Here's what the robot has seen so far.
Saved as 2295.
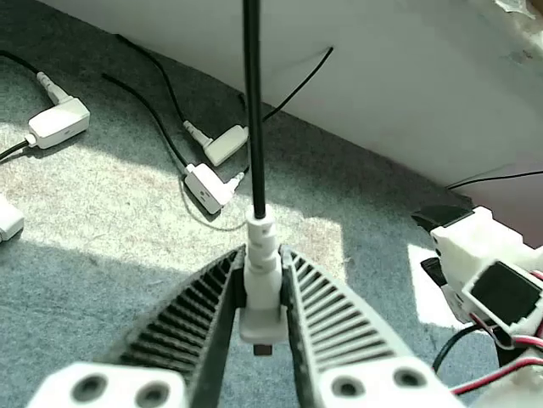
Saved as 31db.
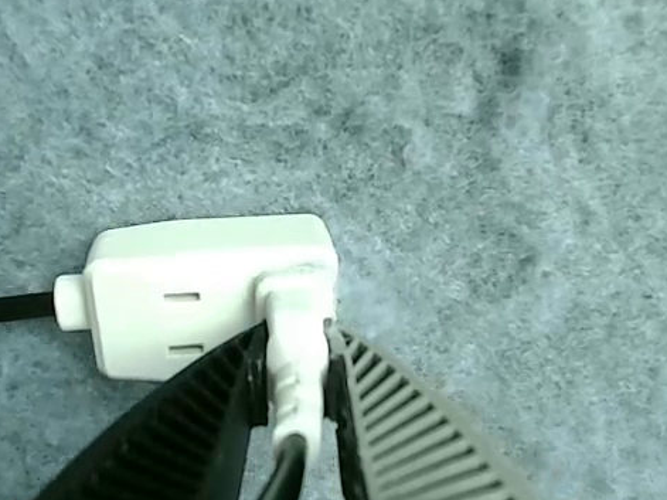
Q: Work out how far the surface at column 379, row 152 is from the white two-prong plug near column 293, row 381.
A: around 5.2 cm
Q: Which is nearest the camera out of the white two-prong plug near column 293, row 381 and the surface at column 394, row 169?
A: the white two-prong plug near column 293, row 381
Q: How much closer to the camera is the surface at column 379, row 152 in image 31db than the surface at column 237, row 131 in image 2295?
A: 32.1 cm
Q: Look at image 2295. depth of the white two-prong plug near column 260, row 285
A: around 11.8 cm
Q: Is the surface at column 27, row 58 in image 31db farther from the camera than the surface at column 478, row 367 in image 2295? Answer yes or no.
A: no
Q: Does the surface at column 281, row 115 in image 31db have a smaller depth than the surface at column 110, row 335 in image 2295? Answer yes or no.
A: yes
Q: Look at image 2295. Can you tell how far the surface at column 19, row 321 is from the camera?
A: around 30.3 cm
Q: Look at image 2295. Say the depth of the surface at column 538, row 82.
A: around 46.5 cm
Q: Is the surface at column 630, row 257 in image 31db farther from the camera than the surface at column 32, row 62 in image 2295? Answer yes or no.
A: no
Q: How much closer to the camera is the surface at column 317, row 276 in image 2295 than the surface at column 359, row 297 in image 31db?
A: 3.7 cm
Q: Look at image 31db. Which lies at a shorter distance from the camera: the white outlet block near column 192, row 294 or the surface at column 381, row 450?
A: the surface at column 381, row 450
